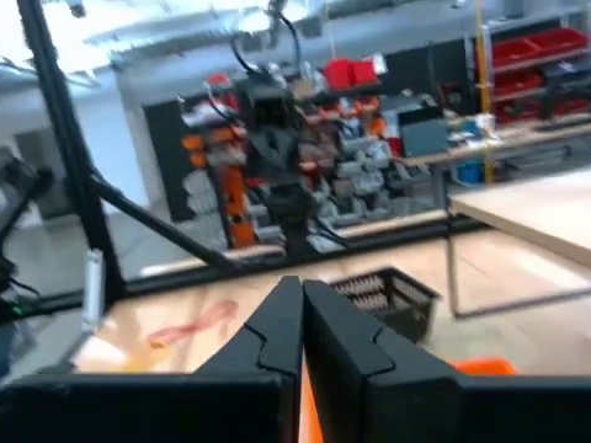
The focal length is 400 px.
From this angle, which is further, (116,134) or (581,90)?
(116,134)

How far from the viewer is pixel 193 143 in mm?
2469

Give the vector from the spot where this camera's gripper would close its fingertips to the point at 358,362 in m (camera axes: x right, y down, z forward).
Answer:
(0.009, 0.003, -0.048)

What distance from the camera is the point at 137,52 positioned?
11.349 ft

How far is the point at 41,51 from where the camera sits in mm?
606

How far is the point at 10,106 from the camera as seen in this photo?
3.339 metres

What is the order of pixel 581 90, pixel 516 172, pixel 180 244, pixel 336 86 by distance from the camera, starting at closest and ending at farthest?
pixel 180 244 < pixel 336 86 < pixel 581 90 < pixel 516 172

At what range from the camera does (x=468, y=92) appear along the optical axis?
3596 millimetres

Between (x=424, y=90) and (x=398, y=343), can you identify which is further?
(x=424, y=90)

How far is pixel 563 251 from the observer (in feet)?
0.943

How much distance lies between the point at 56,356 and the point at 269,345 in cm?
62.9

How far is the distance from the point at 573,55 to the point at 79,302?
13.683ft

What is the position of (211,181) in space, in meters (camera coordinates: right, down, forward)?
(-0.535, -0.251, 2.484)

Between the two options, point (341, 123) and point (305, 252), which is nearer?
point (305, 252)

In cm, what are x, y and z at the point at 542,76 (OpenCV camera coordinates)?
(207.0, -122.1, 354.7)

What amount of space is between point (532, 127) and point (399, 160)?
0.770 metres

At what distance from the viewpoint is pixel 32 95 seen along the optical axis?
3353mm

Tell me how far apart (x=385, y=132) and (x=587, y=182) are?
6.007ft

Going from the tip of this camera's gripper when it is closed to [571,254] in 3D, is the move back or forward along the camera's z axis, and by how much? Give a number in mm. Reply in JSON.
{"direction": "forward", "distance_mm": 170}

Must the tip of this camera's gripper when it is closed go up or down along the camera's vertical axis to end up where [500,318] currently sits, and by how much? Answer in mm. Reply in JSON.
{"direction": "down", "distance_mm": 90}

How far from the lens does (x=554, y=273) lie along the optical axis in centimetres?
54.0

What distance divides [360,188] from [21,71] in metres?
3.159

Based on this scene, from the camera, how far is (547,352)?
0.399 m

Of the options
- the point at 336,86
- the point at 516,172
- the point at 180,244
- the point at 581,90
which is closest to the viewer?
the point at 180,244

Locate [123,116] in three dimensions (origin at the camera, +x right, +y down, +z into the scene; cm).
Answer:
(-157.2, -96.2, 352.6)

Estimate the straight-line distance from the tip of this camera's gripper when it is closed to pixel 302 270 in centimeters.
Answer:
60.5

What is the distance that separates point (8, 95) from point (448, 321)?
13.575 ft
